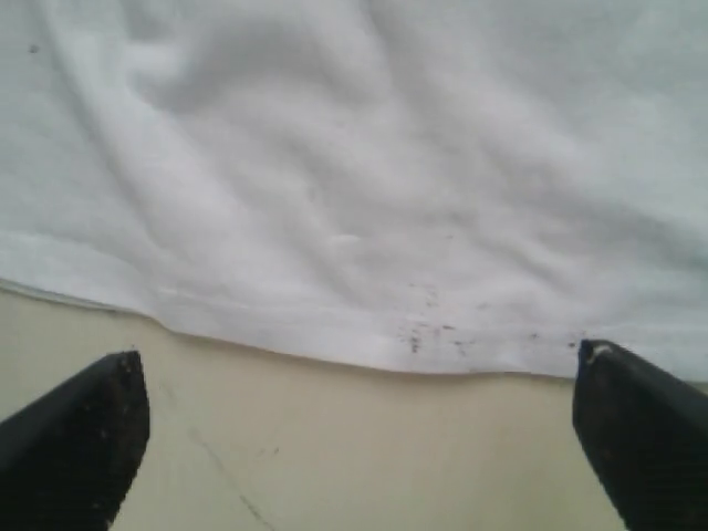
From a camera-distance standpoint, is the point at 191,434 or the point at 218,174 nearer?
the point at 218,174

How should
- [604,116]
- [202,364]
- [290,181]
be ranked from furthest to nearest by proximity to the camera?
[202,364] → [290,181] → [604,116]

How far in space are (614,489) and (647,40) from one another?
10.9cm

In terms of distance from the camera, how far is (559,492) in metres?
0.204

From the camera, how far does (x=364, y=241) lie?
18.0 centimetres

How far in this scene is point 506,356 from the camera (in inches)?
7.28

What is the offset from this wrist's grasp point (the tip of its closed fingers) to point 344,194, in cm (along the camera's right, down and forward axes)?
(-0.4, -4.7, 5.6)

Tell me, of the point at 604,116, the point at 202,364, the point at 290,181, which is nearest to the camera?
the point at 604,116

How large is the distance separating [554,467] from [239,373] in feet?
0.400

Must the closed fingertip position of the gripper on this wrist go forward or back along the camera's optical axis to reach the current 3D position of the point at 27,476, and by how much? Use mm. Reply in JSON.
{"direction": "back", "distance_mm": 40}

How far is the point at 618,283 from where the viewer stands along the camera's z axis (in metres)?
0.168

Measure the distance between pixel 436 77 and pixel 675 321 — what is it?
10.5 centimetres

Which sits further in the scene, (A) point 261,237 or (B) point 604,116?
(A) point 261,237

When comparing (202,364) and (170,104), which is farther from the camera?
(202,364)

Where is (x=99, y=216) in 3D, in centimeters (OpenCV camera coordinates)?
(-9.0, -0.9, 19.6)

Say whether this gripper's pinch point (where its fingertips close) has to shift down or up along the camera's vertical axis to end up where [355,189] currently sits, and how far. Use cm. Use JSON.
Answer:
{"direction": "up", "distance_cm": 4.8}

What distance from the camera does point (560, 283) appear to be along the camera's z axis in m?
0.172

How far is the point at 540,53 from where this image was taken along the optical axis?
148mm

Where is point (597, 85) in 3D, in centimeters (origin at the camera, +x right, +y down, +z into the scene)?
(6.7, -4.2, 14.9)

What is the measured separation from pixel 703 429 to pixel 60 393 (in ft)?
0.339

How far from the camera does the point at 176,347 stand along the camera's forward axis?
21.3 centimetres

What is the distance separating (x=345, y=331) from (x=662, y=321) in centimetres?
10.1

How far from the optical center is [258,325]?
0.201 meters

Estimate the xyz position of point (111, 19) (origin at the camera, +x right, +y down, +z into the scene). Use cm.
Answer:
(-7.3, -6.7, 16.8)

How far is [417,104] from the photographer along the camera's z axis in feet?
0.525

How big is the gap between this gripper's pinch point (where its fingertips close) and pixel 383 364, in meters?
0.079

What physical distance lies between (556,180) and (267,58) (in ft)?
0.306
